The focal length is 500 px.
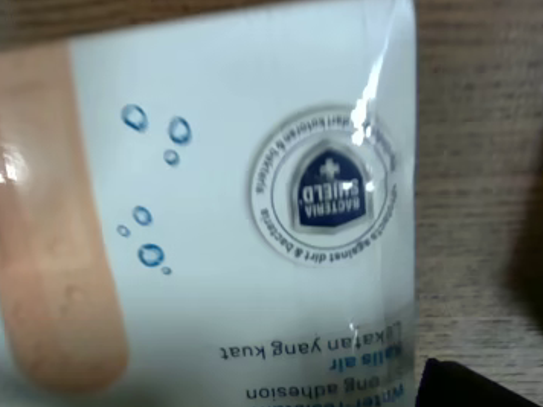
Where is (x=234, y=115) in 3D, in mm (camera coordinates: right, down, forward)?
(-5, -12, 67)

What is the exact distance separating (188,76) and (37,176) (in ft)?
0.09

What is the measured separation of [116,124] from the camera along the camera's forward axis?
0.07 metres

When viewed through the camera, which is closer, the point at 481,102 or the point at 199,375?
the point at 199,375

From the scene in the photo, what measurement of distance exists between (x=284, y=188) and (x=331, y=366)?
0.03 m

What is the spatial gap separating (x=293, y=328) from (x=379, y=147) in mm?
29

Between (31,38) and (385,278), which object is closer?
(385,278)

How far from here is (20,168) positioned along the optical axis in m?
0.07

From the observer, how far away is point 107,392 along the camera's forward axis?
0.08 metres

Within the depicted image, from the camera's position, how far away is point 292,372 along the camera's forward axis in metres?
0.08

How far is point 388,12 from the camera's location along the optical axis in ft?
0.22

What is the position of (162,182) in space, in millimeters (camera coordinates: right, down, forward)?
(-16, -3, 69)

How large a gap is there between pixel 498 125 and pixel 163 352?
85 mm

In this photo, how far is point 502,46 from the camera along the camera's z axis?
0.357 feet

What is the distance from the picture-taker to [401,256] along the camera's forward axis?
0.08 metres

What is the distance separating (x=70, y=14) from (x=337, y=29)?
0.202ft

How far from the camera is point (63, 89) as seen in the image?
0.212 ft

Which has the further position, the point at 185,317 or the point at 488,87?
the point at 488,87

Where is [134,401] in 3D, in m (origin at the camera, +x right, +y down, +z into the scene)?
(-0.022, 0.032, 0.078)

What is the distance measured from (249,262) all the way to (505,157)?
0.07 meters

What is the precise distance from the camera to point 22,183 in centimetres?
6.8
